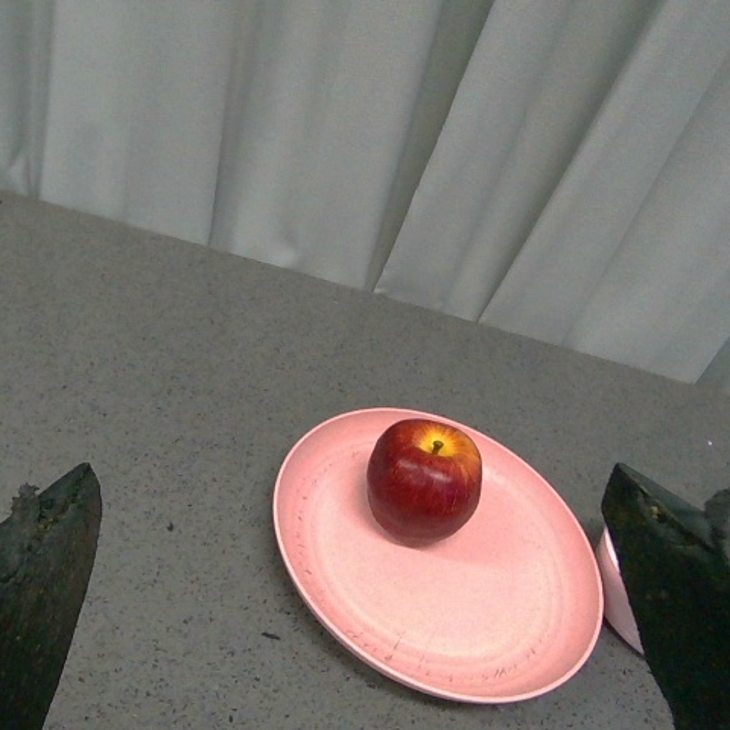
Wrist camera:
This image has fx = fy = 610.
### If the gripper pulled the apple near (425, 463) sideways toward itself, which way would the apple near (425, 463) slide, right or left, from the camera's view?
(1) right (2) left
(2) left

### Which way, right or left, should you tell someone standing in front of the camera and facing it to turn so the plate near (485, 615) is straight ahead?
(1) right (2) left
(2) left

